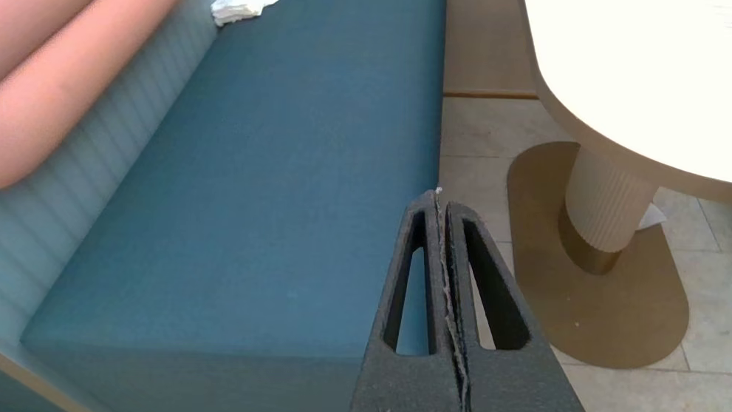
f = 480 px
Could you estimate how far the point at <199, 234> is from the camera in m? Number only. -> 0.703
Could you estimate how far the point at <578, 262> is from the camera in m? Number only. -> 1.187
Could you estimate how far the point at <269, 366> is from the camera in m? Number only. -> 0.588
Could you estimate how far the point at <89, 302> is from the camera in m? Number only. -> 0.640
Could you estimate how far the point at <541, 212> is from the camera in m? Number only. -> 1.313
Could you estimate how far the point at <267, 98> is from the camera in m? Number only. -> 0.931
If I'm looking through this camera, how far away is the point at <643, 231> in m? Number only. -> 1.241
